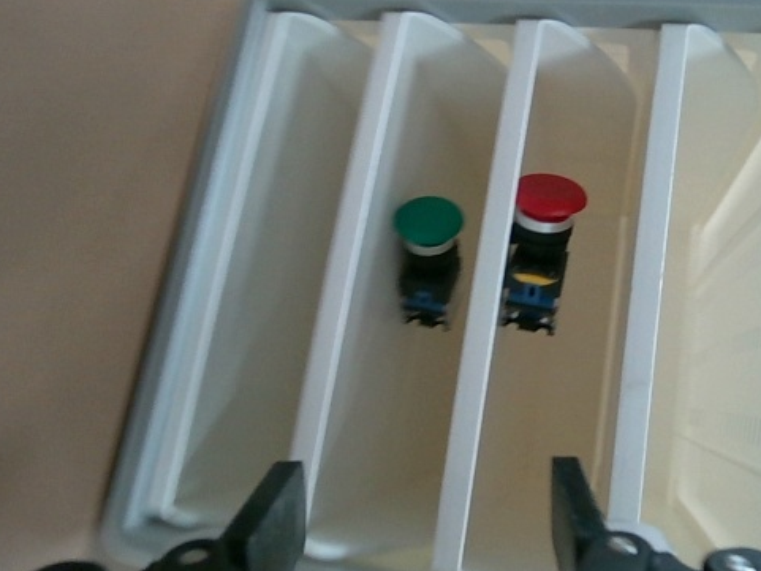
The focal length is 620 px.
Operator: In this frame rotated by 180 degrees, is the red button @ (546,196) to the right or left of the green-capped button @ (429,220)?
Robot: left
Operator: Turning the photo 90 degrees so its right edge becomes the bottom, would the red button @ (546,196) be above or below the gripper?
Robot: below
